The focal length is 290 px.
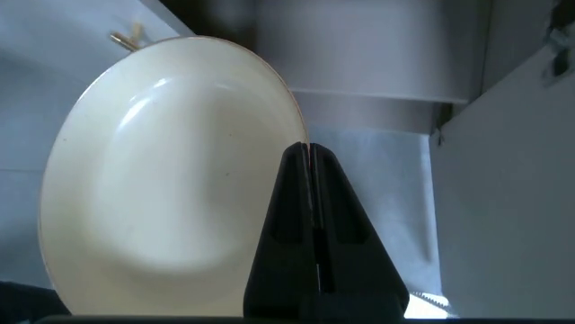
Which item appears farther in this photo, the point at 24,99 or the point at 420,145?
the point at 420,145

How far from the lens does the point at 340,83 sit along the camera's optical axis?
535 millimetres

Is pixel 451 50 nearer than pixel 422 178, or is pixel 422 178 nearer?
pixel 451 50

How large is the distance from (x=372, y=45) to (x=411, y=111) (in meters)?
0.32

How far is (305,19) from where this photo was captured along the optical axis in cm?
55.3

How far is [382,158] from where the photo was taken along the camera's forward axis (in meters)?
0.90

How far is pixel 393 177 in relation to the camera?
887 mm

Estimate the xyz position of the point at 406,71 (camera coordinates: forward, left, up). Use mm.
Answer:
(509, -207, 155)

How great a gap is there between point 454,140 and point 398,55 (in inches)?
8.17

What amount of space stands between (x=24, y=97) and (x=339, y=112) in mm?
721

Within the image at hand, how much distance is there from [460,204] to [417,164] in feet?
1.09

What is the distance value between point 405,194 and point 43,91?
938 millimetres

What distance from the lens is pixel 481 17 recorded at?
0.48 meters

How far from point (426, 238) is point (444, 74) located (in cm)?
52.2

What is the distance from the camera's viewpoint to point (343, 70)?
535 millimetres

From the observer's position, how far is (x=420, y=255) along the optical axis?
841 millimetres

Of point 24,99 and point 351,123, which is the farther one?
point 351,123

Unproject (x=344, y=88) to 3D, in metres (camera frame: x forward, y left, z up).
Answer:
(0.532, -0.104, 0.131)

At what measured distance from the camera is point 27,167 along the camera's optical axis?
0.62 metres

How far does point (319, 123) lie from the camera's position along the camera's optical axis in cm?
84.5

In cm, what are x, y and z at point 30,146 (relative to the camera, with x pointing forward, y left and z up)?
(62.0, 53.9, 3.3)
